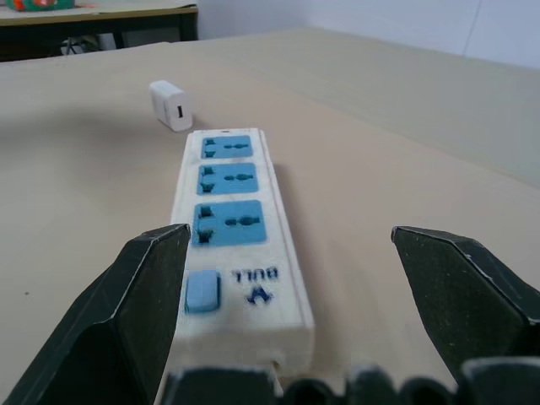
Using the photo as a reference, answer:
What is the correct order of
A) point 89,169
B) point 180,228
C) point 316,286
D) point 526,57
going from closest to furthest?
point 180,228
point 316,286
point 89,169
point 526,57

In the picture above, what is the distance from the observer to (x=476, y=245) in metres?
0.074

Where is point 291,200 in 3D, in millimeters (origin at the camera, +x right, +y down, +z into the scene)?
(17, -1, 228)

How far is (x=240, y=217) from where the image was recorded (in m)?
0.167

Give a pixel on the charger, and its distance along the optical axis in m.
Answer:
(172, 105), 0.312 m

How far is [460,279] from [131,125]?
33.1 centimetres

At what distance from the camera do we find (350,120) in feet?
1.152

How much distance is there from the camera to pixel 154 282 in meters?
0.073

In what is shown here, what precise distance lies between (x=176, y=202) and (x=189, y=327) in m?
0.081

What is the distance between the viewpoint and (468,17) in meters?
0.562

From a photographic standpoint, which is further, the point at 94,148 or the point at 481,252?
the point at 94,148

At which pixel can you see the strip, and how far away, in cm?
(232, 210), 17.2 cm

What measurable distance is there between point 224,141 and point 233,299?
0.140 meters

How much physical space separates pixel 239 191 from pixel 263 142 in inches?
2.59

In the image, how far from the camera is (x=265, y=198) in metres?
0.181

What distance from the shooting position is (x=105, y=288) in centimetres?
6.3

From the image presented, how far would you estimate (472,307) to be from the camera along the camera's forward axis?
2.71 inches

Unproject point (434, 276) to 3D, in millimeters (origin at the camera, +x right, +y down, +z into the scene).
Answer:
(42, 19, 82)

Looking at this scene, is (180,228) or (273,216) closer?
(180,228)
